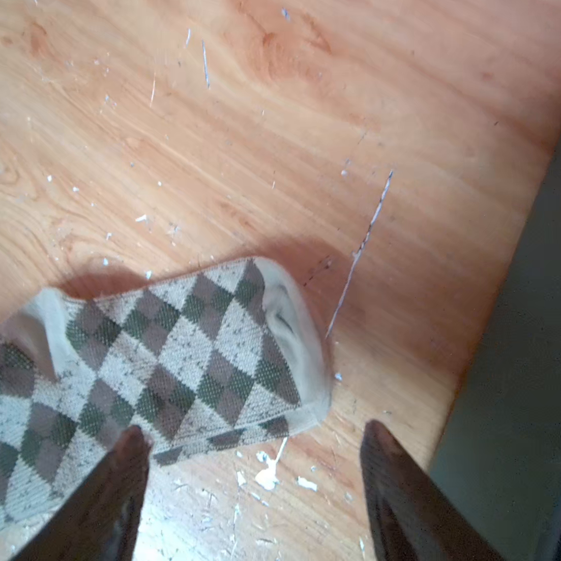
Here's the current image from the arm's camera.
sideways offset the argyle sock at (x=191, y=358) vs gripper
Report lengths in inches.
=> Left by 1.3 in.
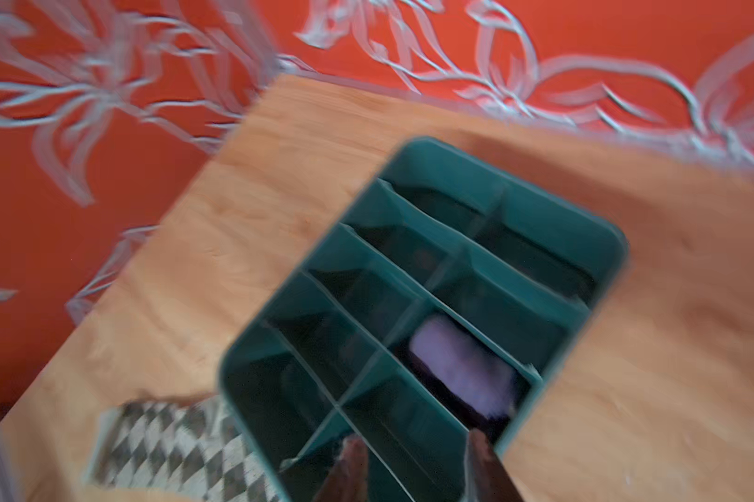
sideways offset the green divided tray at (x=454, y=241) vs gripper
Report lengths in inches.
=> Right by 1.6 in.
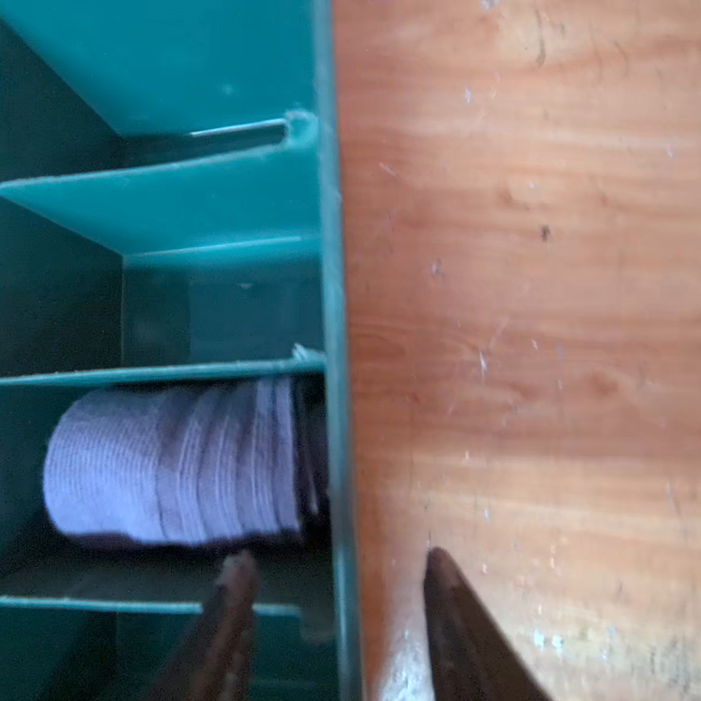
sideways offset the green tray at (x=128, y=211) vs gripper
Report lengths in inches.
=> Left by 3.0 in.
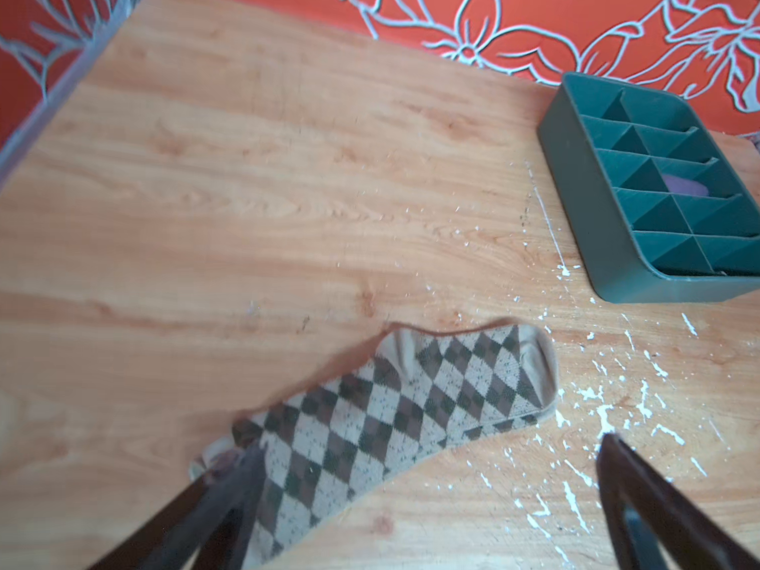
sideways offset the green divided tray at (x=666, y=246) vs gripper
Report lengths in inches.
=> Right by 12.0 in.
